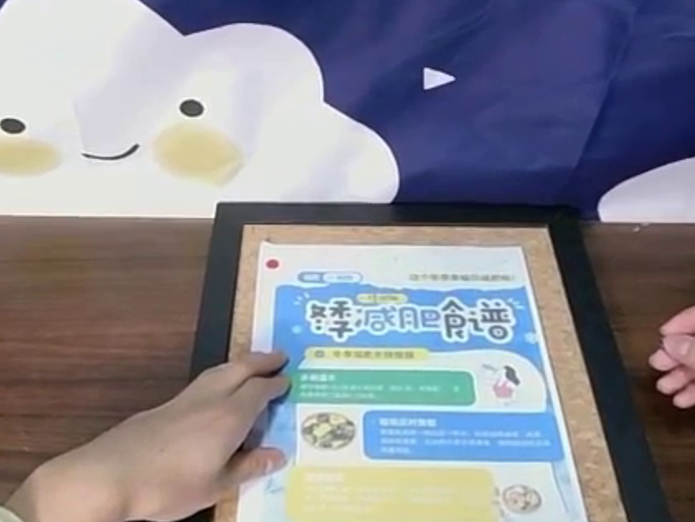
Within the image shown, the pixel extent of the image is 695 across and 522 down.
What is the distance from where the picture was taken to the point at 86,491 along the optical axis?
1.312ft

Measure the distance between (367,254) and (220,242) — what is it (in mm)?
123

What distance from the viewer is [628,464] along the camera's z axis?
522 mm

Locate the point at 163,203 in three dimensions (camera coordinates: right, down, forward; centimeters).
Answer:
(-16.3, -5.6, 68.9)

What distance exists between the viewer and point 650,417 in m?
0.55

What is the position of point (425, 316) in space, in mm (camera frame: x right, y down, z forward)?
(58, 46, 604)

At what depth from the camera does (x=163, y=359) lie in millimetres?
584

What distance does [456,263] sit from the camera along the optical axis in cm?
63.9

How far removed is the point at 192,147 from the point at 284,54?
127 mm

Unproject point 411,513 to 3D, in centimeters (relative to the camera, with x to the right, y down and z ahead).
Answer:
(3.9, 17.3, 49.7)

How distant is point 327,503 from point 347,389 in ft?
0.30

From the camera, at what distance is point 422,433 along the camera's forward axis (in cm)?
53.5

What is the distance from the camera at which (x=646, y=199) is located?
67.9cm

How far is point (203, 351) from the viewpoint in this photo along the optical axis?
57.2cm

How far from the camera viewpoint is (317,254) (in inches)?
25.33

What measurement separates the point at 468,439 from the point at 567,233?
9.02 inches

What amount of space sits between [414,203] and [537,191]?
10.1 cm

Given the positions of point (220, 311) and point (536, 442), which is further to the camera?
point (220, 311)

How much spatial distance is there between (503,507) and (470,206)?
11.18 inches
